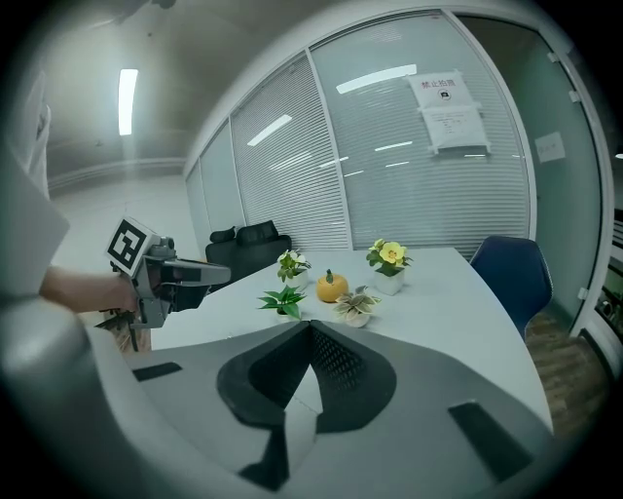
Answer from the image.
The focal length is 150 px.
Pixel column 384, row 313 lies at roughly 31.7cm from the camera.
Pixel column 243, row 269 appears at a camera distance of 109.0cm.
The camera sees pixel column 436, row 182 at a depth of 57.6cm.
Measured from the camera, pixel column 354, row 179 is 81.5cm away.
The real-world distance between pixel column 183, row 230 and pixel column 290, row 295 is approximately 346.8cm.
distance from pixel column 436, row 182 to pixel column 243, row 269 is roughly 136.8cm
